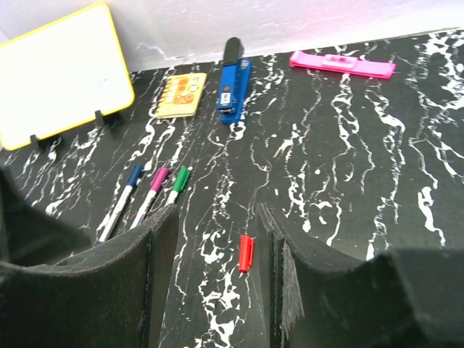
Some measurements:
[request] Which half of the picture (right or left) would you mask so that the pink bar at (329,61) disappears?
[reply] right
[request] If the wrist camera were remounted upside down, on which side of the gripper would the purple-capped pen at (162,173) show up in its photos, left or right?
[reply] right
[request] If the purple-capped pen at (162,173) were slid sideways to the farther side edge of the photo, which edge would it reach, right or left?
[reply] right
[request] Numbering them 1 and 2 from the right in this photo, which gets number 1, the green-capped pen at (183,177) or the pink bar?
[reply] the pink bar
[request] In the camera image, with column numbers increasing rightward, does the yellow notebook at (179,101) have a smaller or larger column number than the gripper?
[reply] smaller
